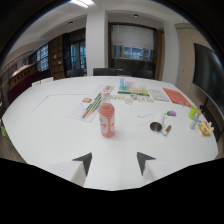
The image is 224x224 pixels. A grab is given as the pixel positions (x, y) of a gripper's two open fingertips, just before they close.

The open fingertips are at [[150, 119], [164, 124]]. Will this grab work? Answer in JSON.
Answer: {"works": true}

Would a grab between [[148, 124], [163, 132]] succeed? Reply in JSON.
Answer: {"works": false, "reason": "misses"}

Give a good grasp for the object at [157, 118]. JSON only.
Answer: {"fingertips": [[150, 118], [164, 123]]}

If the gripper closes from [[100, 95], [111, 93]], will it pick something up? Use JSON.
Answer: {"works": false, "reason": "misses"}

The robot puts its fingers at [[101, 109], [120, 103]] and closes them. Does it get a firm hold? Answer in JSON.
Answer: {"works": false, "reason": "misses"}

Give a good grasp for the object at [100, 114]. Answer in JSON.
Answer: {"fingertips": [[98, 101], [113, 99]]}

